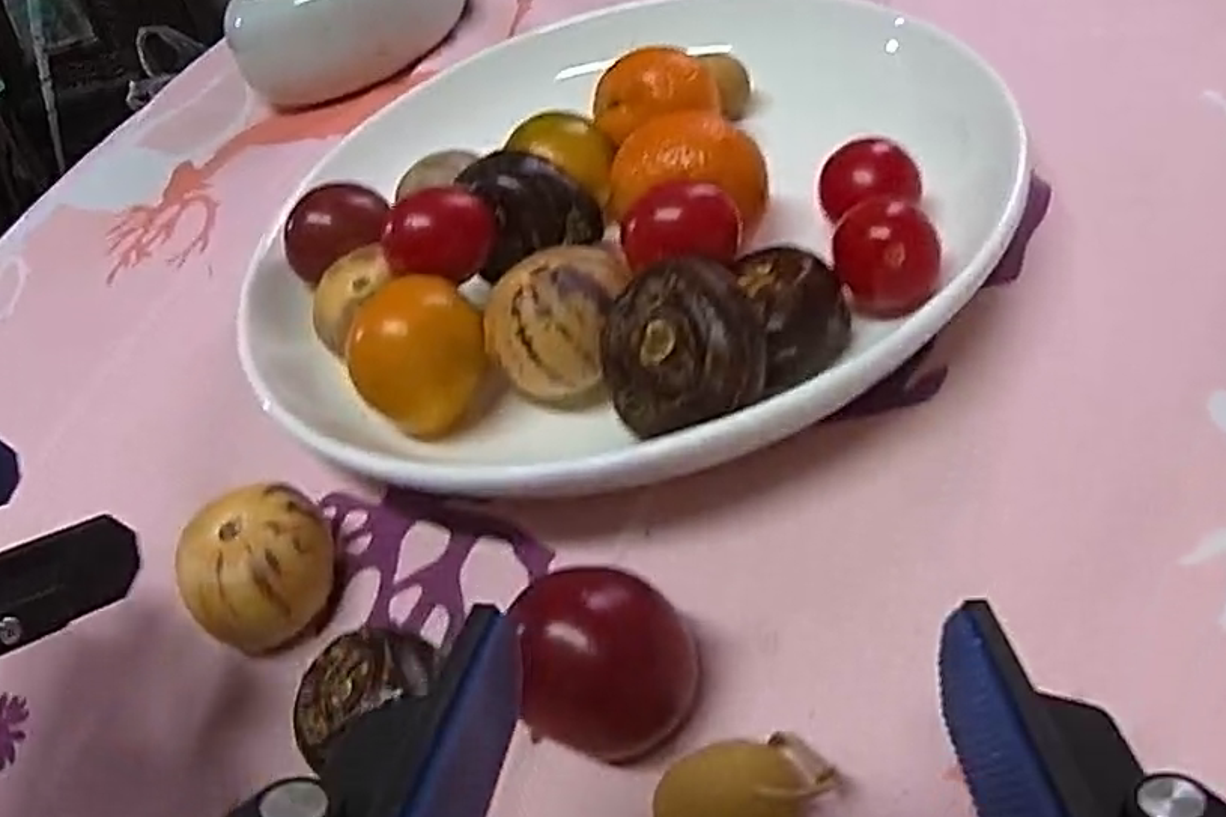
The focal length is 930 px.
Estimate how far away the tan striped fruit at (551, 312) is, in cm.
23.8
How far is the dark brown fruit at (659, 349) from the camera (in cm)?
22.1
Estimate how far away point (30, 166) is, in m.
1.384
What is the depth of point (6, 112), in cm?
128.6
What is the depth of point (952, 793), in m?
0.167
